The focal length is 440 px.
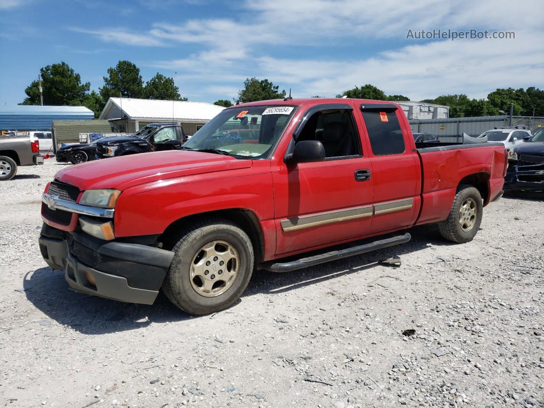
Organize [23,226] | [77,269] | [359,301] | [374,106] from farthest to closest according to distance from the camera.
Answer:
[23,226]
[374,106]
[359,301]
[77,269]

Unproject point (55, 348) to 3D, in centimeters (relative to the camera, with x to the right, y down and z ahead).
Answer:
(-163, 109, 333)

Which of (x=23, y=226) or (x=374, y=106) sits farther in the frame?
(x=23, y=226)

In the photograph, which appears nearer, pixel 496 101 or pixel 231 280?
pixel 231 280

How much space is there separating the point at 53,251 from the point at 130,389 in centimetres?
167

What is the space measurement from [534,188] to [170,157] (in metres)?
8.74

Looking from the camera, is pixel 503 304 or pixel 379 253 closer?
pixel 503 304

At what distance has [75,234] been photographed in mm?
3596

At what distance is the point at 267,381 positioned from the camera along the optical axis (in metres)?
2.92

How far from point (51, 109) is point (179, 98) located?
36.0 meters

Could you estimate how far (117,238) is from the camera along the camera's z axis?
3.43 metres

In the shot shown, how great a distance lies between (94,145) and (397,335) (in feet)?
60.6

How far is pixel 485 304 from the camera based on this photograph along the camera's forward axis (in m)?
4.12

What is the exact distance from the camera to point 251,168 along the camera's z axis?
3.97 metres

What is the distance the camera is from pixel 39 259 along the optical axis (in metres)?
5.39

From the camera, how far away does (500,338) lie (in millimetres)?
3467

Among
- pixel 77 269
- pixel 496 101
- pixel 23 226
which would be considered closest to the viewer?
pixel 77 269

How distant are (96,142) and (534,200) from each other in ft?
52.2

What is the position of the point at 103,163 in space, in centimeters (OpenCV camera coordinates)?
(-157, -38, 412)

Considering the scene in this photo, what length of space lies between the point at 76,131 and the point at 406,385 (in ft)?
115

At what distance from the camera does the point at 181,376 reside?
2969 mm

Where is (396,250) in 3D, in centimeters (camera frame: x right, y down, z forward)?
(167, 63, 593)

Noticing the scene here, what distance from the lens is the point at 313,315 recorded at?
3.92 m
